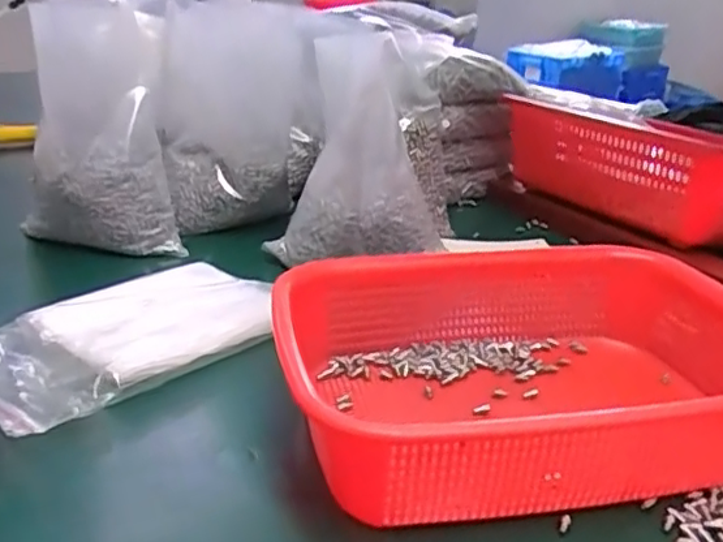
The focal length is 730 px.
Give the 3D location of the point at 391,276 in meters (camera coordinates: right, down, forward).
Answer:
(0.021, 0.004, 0.499)

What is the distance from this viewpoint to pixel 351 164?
589 millimetres

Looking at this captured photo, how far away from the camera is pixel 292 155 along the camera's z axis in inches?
32.09

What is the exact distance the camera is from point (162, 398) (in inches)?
18.73

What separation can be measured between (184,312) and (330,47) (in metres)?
0.244

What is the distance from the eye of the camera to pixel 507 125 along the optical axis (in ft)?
2.619

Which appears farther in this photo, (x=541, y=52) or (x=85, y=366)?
(x=541, y=52)

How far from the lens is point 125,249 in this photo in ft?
2.287

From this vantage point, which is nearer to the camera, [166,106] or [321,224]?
[321,224]

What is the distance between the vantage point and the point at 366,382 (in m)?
0.477

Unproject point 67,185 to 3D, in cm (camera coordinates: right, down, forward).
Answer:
(-27.3, -7.9, 67.7)

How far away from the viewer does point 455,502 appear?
35.0 cm

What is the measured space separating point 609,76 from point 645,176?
6.830 ft

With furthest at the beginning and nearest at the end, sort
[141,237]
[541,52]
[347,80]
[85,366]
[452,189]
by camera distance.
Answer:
[541,52] → [452,189] → [141,237] → [347,80] → [85,366]

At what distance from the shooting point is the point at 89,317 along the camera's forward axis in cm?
53.7

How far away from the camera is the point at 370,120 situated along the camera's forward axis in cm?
56.5

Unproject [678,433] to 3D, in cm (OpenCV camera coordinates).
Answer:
(15.1, 7.7, 34.5)

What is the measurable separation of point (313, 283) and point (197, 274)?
179 millimetres

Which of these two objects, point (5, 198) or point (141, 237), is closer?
point (141, 237)

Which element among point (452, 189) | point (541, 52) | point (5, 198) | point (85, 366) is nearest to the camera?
point (85, 366)

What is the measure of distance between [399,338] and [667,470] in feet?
0.675

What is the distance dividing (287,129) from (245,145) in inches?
1.92

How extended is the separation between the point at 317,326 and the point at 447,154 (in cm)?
37.1
